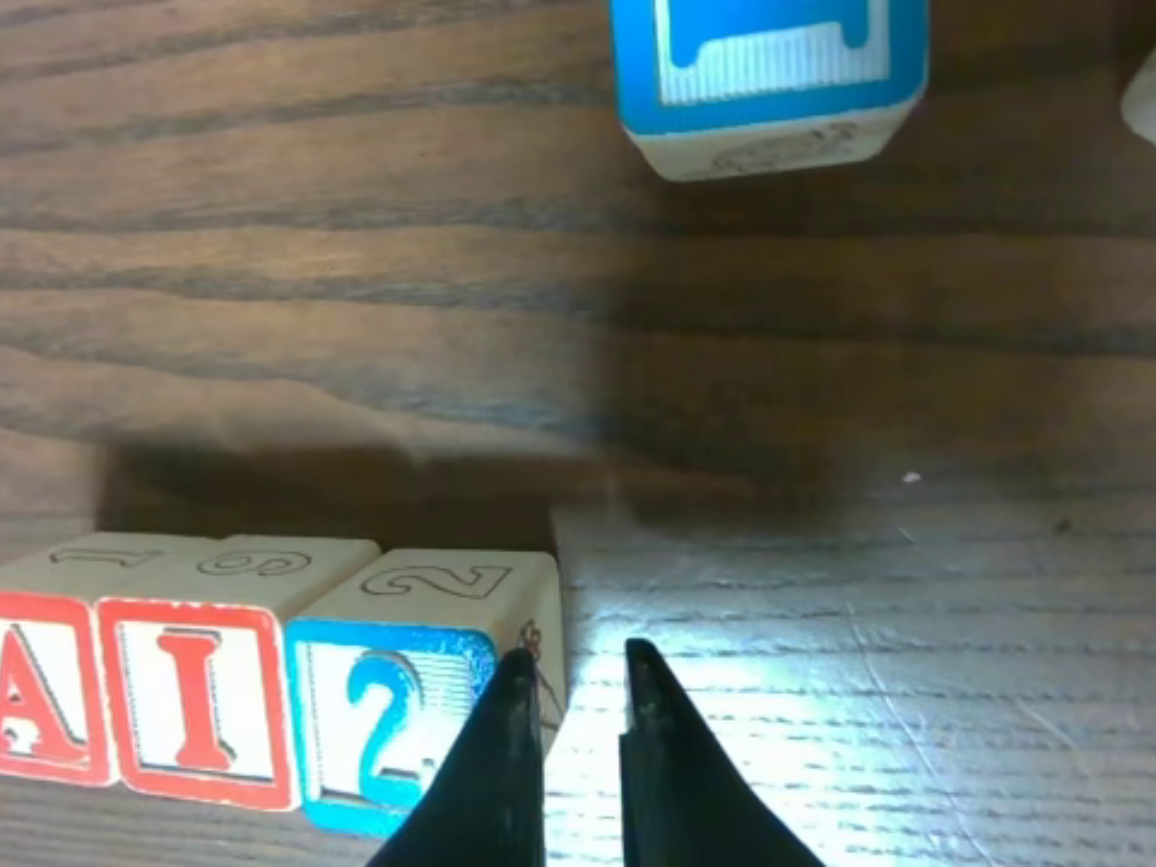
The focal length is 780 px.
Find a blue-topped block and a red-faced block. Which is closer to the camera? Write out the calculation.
Blue-topped block: pixel (771, 85), depth ≈ 7.7 cm
Red-faced block: pixel (18, 612), depth ≈ 11.2 cm
Compare the depths: 7.7 < 11.2
Answer: blue-topped block
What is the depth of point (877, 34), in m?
0.074
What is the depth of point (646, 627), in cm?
12.1
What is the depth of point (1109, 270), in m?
0.099
